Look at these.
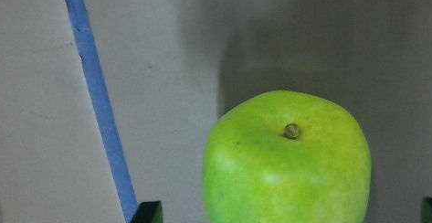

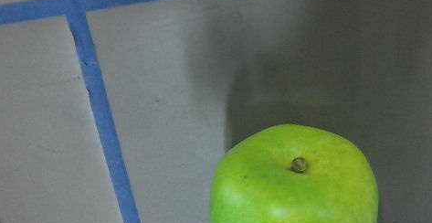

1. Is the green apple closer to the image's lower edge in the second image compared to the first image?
Yes.
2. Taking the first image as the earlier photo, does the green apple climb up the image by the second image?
No.
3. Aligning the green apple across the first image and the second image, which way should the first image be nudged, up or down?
Down.
